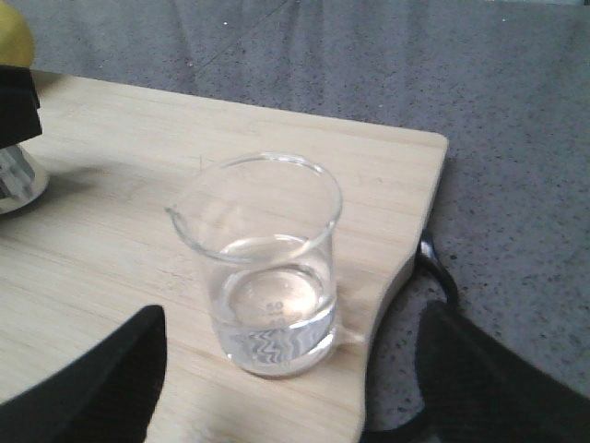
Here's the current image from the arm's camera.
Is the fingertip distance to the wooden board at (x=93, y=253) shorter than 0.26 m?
yes
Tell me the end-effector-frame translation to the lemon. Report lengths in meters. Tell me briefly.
Move 0.191 m left, 0.068 m up and 0.237 m forward.
